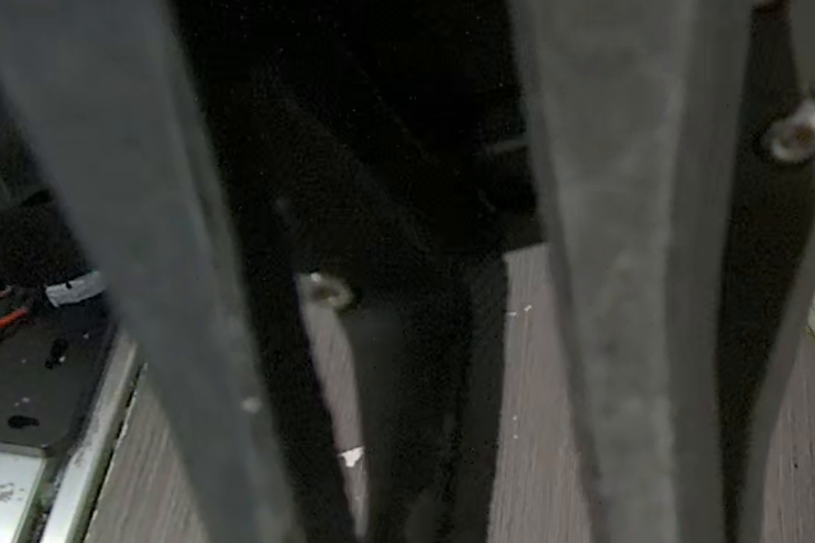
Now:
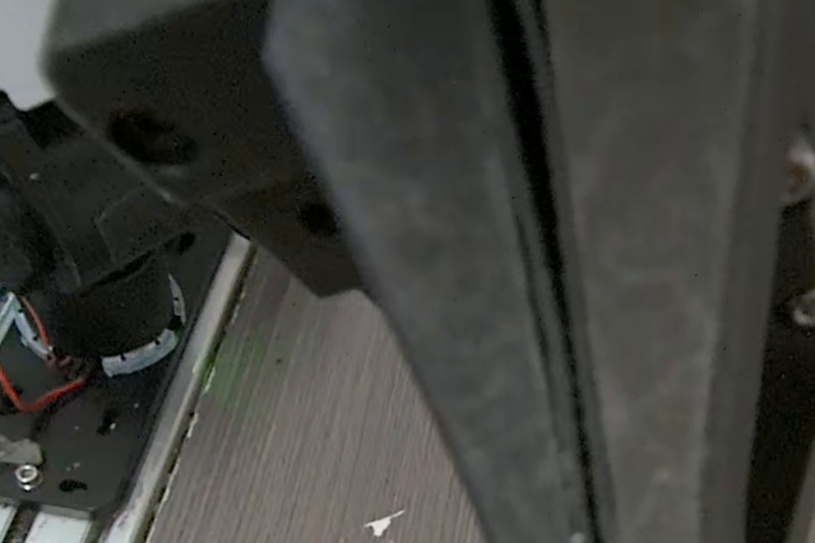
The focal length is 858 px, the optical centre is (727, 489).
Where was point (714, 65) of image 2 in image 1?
moved
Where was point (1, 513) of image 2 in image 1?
out of view
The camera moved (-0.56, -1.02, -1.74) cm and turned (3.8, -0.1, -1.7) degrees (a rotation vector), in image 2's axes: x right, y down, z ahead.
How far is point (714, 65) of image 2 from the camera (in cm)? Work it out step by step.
Match in image 1: it moved, so can't triangulate
Depth by eye ≈ 6.6 cm
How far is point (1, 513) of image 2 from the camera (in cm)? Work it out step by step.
Match in image 1: out of view, so can't triangulate
Depth by eye ≈ 38.9 cm
